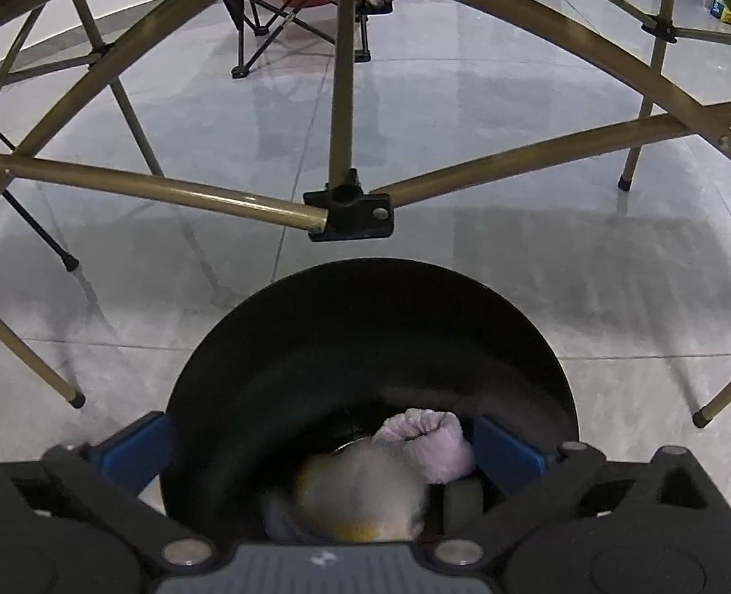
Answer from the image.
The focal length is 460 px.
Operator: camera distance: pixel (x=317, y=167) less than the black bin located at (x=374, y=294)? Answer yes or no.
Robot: No
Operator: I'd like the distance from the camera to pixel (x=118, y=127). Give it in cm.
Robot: That's 98.9 cm.
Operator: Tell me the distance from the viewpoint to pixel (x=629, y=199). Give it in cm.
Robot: Estimated at 68.5 cm.
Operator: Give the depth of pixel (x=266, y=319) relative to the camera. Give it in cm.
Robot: The depth is 28.7 cm.
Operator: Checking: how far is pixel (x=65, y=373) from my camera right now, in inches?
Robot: It's about 22.6 in away.
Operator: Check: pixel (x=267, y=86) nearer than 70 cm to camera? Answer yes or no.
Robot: No
